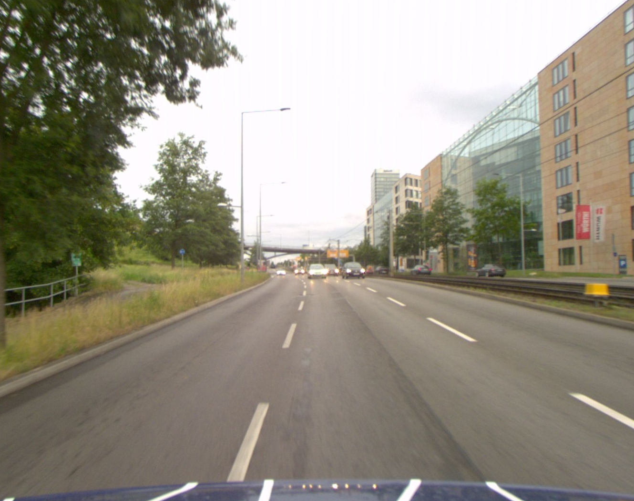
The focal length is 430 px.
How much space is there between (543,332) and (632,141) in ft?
166

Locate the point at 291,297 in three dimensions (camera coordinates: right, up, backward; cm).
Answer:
(-124, -209, -1901)

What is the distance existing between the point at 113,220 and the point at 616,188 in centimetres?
5268

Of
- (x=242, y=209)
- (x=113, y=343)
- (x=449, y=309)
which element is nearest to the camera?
(x=113, y=343)

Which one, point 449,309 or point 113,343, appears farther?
point 449,309

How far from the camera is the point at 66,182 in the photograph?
284 inches

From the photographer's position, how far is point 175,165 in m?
41.1

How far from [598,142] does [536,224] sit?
37.0 feet

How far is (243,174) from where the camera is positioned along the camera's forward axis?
91.3 feet

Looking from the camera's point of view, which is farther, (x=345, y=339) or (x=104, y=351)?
(x=345, y=339)

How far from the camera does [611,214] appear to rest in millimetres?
52083

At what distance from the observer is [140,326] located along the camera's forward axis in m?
9.94

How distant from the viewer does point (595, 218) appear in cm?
5001

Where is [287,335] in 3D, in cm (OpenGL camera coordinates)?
(-73, -192, -963)

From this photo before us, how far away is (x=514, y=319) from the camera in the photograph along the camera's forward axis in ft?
36.5

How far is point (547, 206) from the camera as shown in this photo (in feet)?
210

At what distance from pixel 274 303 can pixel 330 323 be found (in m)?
5.99

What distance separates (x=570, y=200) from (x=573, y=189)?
5.62 ft

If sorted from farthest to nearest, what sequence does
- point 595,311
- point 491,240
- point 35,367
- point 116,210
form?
point 491,240 > point 116,210 > point 595,311 > point 35,367

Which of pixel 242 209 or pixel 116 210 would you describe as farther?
pixel 242 209

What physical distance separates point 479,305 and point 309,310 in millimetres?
5257

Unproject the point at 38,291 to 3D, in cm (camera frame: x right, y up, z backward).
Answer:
(-1175, -175, -1689)

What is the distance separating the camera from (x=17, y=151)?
6470mm
